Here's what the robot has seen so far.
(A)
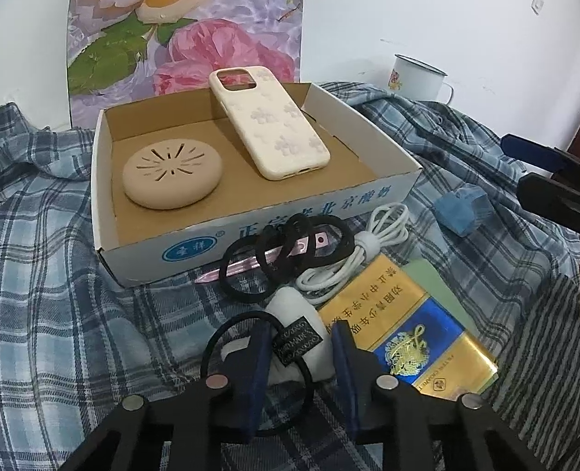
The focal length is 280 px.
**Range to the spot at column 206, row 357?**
Roughly 12.4 centimetres from the viewpoint.

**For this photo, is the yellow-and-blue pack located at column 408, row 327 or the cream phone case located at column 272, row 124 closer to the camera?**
It's the yellow-and-blue pack.

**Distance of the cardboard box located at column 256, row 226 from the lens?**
Looks like 16.0 centimetres.

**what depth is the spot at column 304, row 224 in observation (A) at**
17.4 centimetres.

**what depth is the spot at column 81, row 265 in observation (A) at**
Approximately 13.9 centimetres.

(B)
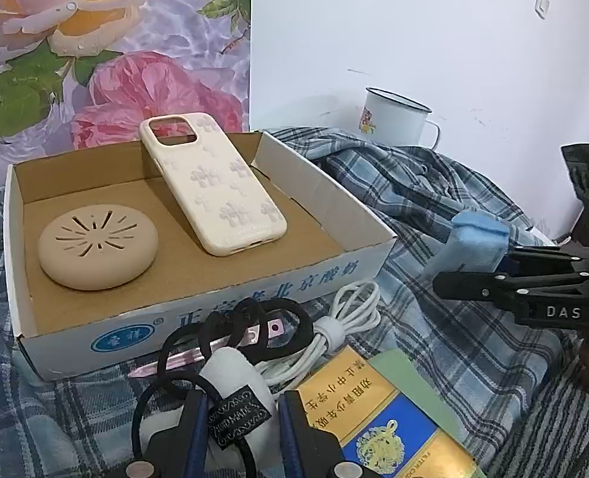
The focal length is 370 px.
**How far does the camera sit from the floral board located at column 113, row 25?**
About 28.3 centimetres.

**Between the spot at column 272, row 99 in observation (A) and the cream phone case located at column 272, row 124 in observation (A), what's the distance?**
The distance is about 3.8 centimetres.

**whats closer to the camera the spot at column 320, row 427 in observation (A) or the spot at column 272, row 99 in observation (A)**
That would be the spot at column 320, row 427 in observation (A).

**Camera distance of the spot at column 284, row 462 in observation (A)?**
Close to 9.7 centimetres.

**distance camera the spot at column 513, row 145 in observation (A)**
I'd say 16.4 centimetres.

